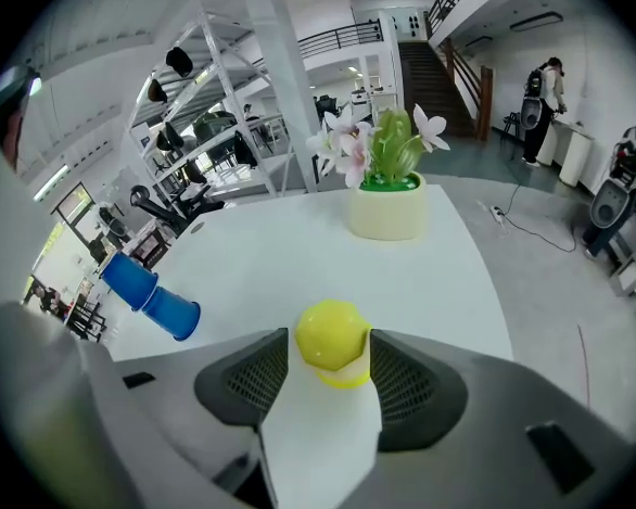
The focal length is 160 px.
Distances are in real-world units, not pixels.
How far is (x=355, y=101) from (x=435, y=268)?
6398mm

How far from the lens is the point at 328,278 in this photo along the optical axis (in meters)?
0.218

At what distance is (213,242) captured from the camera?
37.8 centimetres

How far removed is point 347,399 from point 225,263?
303 millimetres

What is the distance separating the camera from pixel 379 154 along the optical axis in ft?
0.648

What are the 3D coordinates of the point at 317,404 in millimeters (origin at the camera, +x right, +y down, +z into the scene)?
(-3, 140, 122)

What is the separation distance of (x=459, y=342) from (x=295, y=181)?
6.875 feet

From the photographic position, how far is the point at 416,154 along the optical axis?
190 millimetres

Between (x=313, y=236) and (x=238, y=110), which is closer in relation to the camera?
(x=313, y=236)

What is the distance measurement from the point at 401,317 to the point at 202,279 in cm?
34.8

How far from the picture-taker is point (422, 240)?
8.39 inches

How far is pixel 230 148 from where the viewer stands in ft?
10.906

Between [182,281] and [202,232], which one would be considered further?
[202,232]

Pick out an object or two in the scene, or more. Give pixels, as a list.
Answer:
- yellow cup (332, 335)

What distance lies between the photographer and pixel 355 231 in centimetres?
25.5

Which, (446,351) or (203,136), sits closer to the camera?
(446,351)

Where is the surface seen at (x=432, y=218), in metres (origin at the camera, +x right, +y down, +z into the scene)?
(0.191, -0.060, 0.235)

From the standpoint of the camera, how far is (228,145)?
329.5 centimetres
